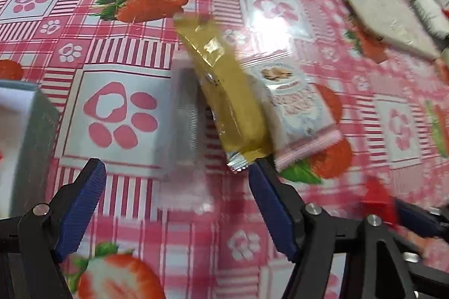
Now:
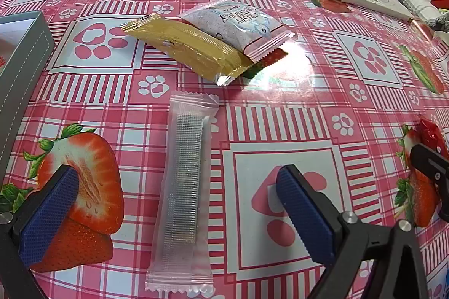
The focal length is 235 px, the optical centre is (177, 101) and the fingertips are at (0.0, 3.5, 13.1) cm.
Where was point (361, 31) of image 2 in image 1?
[396, 89]
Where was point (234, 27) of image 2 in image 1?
[280, 122]
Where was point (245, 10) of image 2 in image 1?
[301, 92]
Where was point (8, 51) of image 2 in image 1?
[1, 120]
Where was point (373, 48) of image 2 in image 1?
[405, 115]
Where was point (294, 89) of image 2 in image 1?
[333, 191]
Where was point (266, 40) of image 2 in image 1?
[309, 141]
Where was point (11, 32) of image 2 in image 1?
[1, 96]
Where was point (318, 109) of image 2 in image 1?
[350, 212]
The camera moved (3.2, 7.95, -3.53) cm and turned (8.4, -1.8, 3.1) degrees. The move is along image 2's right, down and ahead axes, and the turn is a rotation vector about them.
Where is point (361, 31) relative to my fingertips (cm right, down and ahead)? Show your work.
In image 1: (396, 89)
Lens distortion: too large to triangulate
Estimated depth ≈ 20.0 cm
Right of the camera ≈ 21.2 cm
Down from the camera ≈ -8.1 cm
Offset = (right, down, depth) − fingertips = (21.2, -8.1, 20.0) − (0.0, 3.5, 13.1) = (21.2, -11.6, 6.9) cm
If I closed now, would that point be between the fingertips? no
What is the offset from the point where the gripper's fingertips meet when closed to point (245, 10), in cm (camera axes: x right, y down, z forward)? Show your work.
In image 1: (301, 92)
Lens distortion: noticeable, but triangulation still works here
With the camera's turn undone = (301, 92) rotated by (-8.4, 1.8, -3.1) degrees = (311, 120)
Disparity in y = 120 − 10 = 110 px
Pixels from centre = 120 − 101 = 19 px
Depth = (focal length × move down − pixels from centre × move ahead) ÷ disparity = (235 × 7.95 − 19 × (-3.53)) ÷ 110 = (1868.25 − (-67.07)) ÷ 110 = 1935.32 ÷ 110 = 17.6 cm
Right of the camera ≈ 5.5 cm
Down from the camera ≈ -7.4 cm
Offset = (right, down, depth) − fingertips = (5.5, -7.4, 17.6) − (0.0, 3.5, 13.1) = (5.5, -10.9, 4.5) cm
If I closed now, would that point be between the fingertips? no
